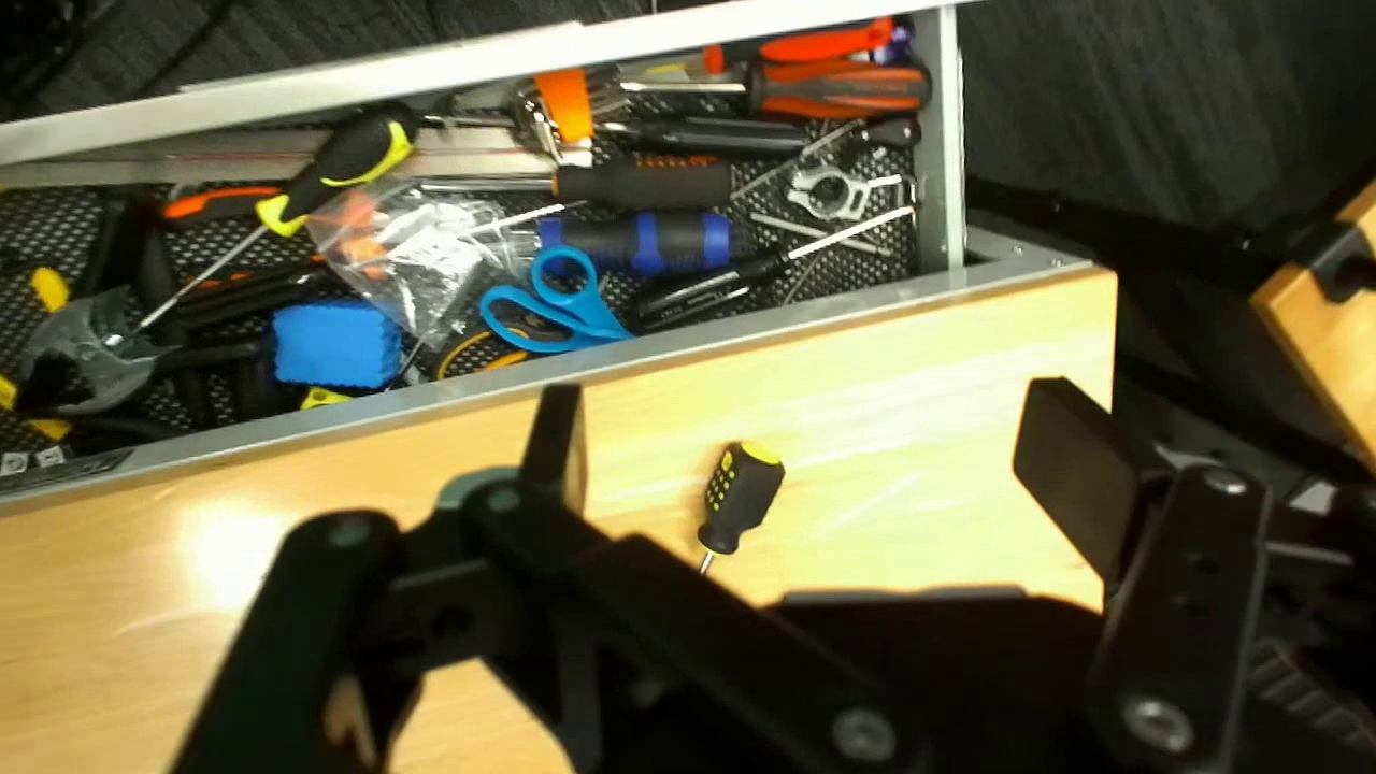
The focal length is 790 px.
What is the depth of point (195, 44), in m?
1.072
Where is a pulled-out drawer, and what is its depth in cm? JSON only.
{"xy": [948, 152], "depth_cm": 48.2}
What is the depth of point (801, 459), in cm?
42.3
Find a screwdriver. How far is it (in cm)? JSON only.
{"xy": [742, 497], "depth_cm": 40.9}
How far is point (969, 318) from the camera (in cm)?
42.0
